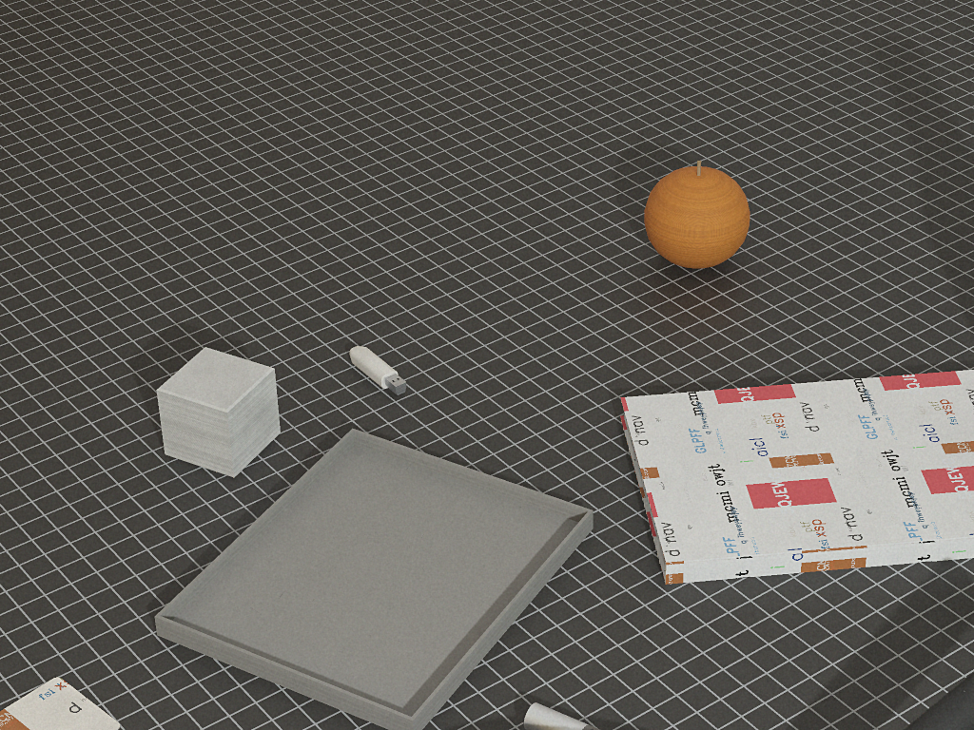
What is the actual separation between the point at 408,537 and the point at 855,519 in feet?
0.81

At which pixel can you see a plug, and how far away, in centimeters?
[377,370], 133.4 centimeters

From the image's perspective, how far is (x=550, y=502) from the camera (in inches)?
48.15

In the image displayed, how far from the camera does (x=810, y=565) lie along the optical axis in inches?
46.54

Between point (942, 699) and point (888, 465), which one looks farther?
point (888, 465)

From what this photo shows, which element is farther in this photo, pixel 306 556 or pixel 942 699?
pixel 306 556

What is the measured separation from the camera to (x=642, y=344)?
4.493ft

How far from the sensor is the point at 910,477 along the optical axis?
1.23 metres

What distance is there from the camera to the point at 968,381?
1.30 metres

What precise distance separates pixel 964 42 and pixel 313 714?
87.8 centimetres

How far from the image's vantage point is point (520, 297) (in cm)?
141.6

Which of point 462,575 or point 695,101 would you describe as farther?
point 695,101

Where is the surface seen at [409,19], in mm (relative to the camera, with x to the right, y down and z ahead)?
(-63, -281, 1761)

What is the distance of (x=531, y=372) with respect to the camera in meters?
1.35

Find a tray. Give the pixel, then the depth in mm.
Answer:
[378, 580], 1181 mm

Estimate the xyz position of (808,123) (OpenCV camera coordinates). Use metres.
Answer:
(0.238, -0.179, 1.604)

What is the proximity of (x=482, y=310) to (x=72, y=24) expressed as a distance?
548mm

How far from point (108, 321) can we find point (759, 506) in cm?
45.4

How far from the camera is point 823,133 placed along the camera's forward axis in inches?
62.63
